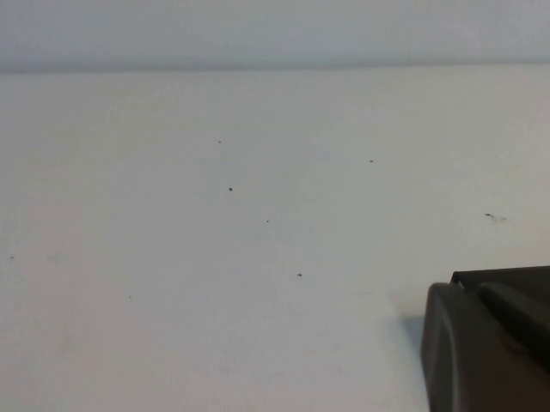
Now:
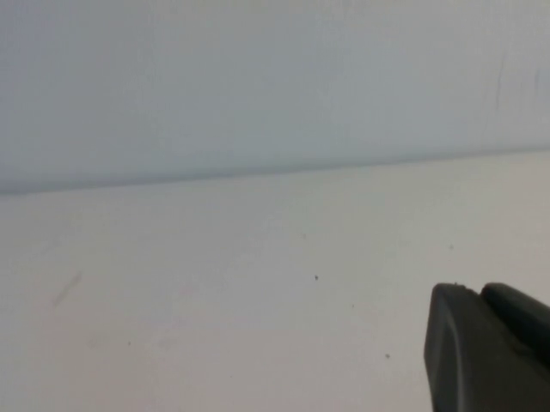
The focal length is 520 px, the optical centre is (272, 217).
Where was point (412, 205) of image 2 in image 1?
[337, 128]
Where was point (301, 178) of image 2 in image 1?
[221, 92]
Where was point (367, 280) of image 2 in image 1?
[286, 206]
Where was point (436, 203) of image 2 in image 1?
[361, 127]
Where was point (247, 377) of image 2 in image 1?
[149, 310]
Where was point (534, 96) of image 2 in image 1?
[468, 18]
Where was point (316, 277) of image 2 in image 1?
[232, 202]
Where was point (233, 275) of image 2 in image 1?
[139, 196]
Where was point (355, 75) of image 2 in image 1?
out of view
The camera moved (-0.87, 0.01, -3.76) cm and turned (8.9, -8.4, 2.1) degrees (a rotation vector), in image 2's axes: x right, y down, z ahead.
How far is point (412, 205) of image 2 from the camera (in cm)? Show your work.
In image 1: (337, 128)
Lens distortion: small
Without the rotation = (337, 128) rotated by (-8.9, 8.4, -2.1) degrees = (413, 205)
Shift in x = 413 - 412 = 1 px, too small to triangulate
Estimated depth ≈ 56.1 cm
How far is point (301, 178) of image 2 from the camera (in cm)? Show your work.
In image 1: (221, 92)
Lens distortion: small
Without the rotation = (221, 92) rotated by (-8.9, 8.4, -2.1) degrees = (295, 176)
Shift in x = 295 - 301 = -6 px, too small to triangulate
Estimated depth ≈ 64.6 cm
